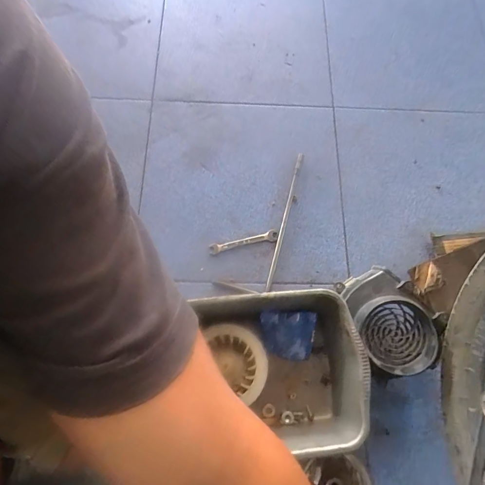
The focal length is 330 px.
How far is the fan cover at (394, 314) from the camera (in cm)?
54.9
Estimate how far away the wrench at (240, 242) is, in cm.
63.6
